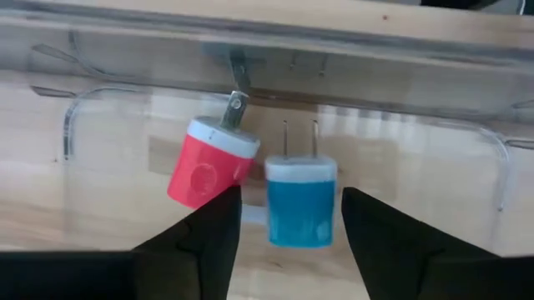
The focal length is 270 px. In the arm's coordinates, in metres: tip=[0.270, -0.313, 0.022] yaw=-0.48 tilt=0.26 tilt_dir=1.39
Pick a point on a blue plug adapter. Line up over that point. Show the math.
Blue plug adapter: at (300, 202)
Going straight down, the gripper lands at: (292, 197)
Error right in the picture ≈ 0.003 m
Error up in the picture ≈ -0.002 m
Picture right, in the arm's axes = (cos(yaw), sin(yaw)) = (cos(-0.48), sin(-0.48)) = (0.887, -0.462)
Picture up, in the arm's axes = (-sin(yaw), cos(yaw)) = (0.462, 0.887)
Move = error right × picture right + error up × picture up = 0.003 × (0.887, -0.462) + (-0.002) × (0.462, 0.887) = (0.002, -0.003) m
Target = tip + move = (0.270, -0.313) + (0.002, -0.003) = (0.272, -0.316) m
Length of the move = √(0.002² + (-0.003)²) = 0.004 m
Already lined up (within 0.02 m)? 0.004 < 0.02, so yes
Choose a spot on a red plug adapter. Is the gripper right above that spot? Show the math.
Red plug adapter: at (208, 169)
Going straight down, the gripper lands at: (292, 197)
Error right in the picture ≈ -0.034 m
Error up in the picture ≈ 0.011 m
Picture right, in the arm's axes = (cos(yaw), sin(yaw)) = (cos(-0.48), sin(-0.48)) = (0.887, -0.462)
Picture up, in the arm's axes = (-sin(yaw), cos(yaw)) = (0.462, 0.887)
Move = error right × picture right + error up × picture up = -0.034 × (0.887, -0.462) + 0.011 × (0.462, 0.887) = (-0.025, 0.025) m
Target = tip + move = (0.270, -0.313) + (-0.025, 0.025) = (0.245, -0.288) m
Length of the move = √((-0.025)² + 0.025²) = 0.035 m
Lined up (within 0.02 m)? 0.035 ≥ 0.02, so no
